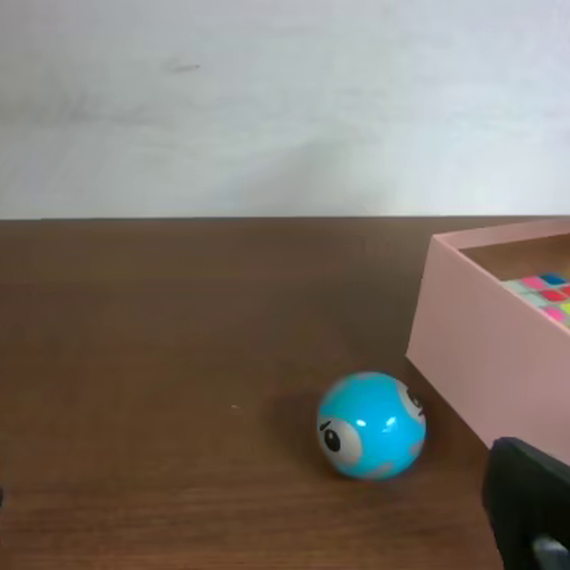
1. When handing tools across in bottom-to-top image order, which of the multicoloured puzzle cube @ [562, 300] or the blue ball @ [372, 421] passes over first?
The blue ball
2. With the camera turned upside down around its lens axis, which side of the multicoloured puzzle cube @ [562, 300] would the blue ball @ [372, 421] be on, right or left?
Right
3. Which way should the camera pan to bring the blue ball @ [372, 421] to the middle of the frame: right or left?
Right
4. If the gripper and the multicoloured puzzle cube @ [562, 300] were listed in the camera's left-to-right order, would the multicoloured puzzle cube @ [562, 300] come first?
No
5. If your eyes travel up the frame, which of the multicoloured puzzle cube @ [562, 300] or the blue ball @ [372, 421] is the final one they meet?
The multicoloured puzzle cube
